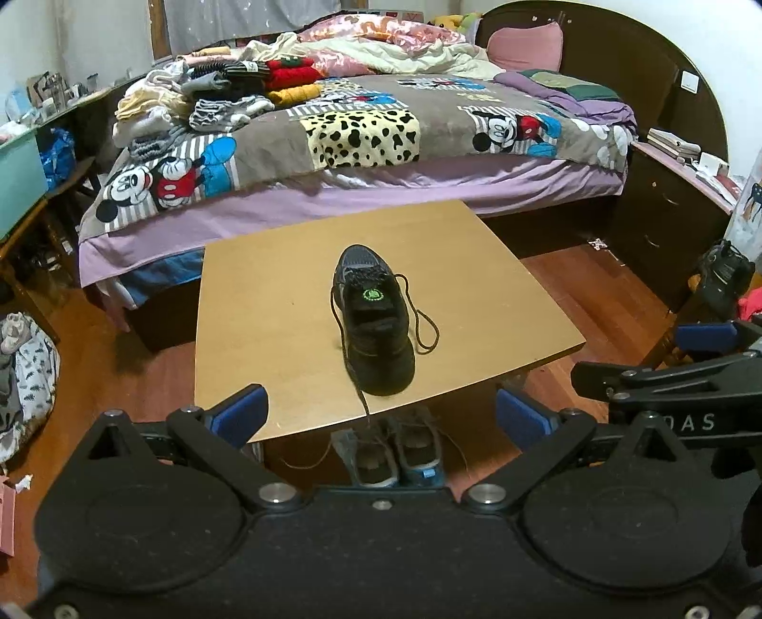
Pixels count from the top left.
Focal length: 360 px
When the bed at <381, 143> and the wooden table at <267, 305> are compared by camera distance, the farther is the bed.
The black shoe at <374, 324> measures 0.089 m across.
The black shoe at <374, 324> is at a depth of 0.435 m.
